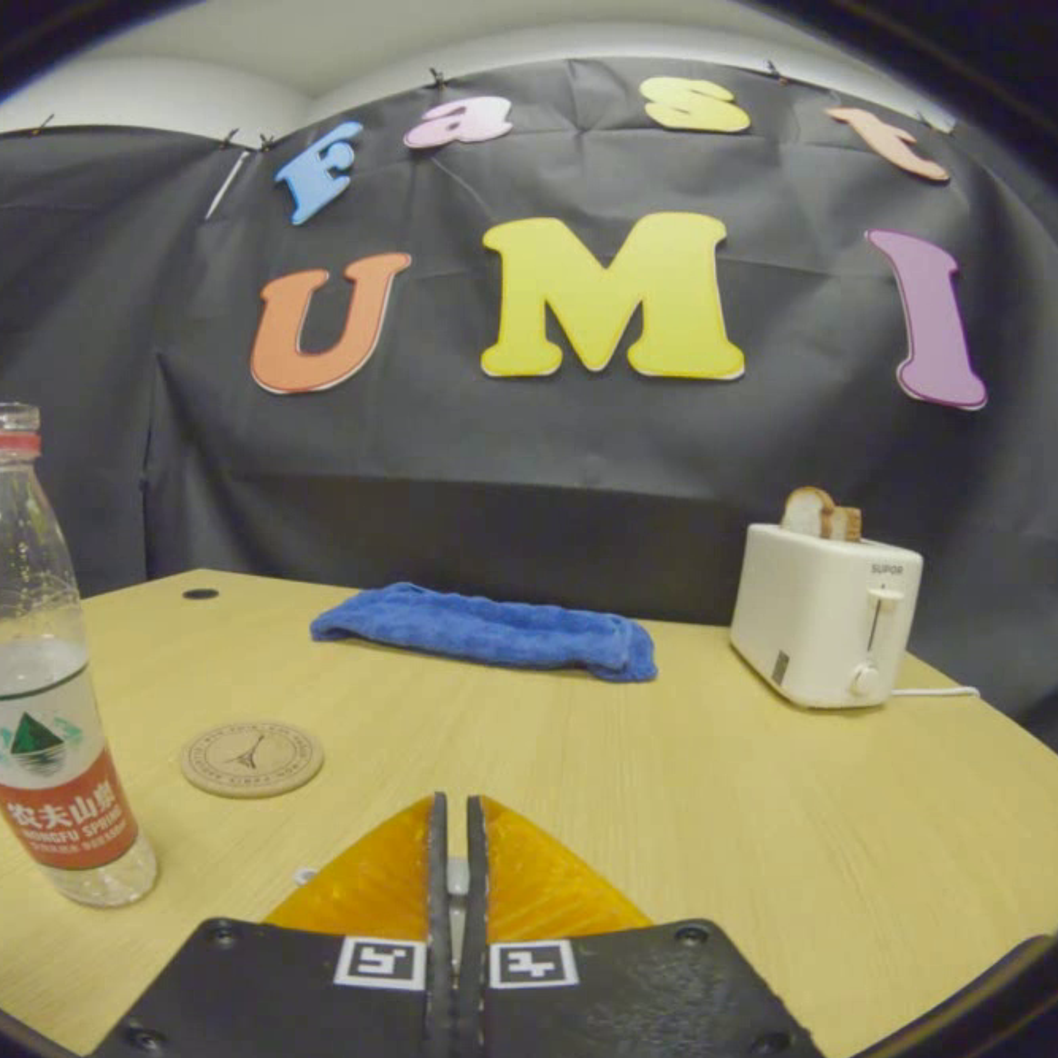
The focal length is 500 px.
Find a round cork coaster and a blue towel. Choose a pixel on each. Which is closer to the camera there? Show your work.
Round cork coaster: at (251, 759), depth: about 27.4 cm
Blue towel: at (470, 628), depth: about 51.7 cm
Depths: 27.4 < 51.7
Answer: round cork coaster
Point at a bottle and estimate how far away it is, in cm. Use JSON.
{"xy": [83, 814], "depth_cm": 12.4}
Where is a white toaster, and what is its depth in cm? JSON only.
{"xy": [830, 589], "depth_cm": 33.3}
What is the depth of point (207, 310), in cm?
81.5
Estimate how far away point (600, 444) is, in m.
0.60
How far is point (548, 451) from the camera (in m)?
0.63
